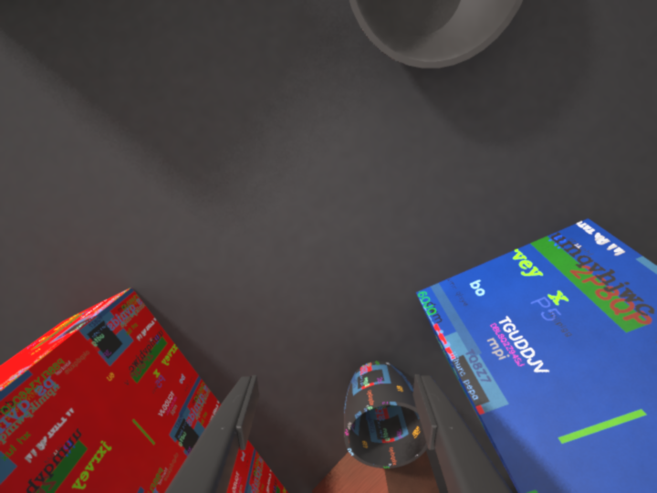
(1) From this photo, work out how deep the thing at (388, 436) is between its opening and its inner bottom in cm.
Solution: 4
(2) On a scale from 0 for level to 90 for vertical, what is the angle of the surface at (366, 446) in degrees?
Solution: 87
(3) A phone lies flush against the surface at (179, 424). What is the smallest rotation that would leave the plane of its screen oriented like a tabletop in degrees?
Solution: 90
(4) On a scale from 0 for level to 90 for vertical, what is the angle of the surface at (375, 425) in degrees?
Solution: 78
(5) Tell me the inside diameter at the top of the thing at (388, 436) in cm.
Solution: 5
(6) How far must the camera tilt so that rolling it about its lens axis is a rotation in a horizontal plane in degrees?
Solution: 19
